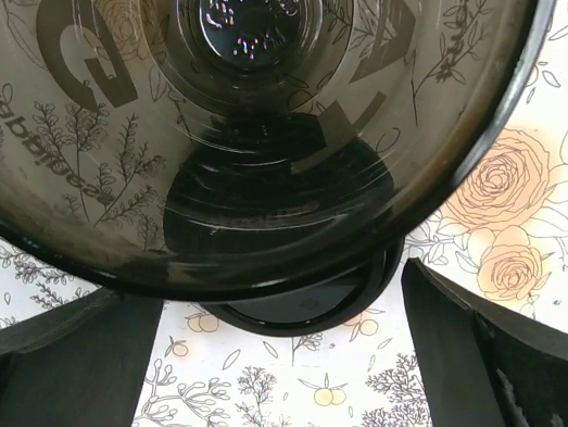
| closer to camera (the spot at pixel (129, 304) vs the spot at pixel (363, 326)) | The spot at pixel (129, 304). |
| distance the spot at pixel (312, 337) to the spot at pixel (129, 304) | 3.6 inches. |
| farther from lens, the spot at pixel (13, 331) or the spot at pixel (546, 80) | The spot at pixel (546, 80). |
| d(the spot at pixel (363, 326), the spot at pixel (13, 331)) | 5.3 inches. |
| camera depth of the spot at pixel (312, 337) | 7.3 inches. |
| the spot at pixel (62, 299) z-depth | 7.1 inches. |
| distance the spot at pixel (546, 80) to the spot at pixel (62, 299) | 8.0 inches. |
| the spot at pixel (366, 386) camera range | 7.7 inches. |
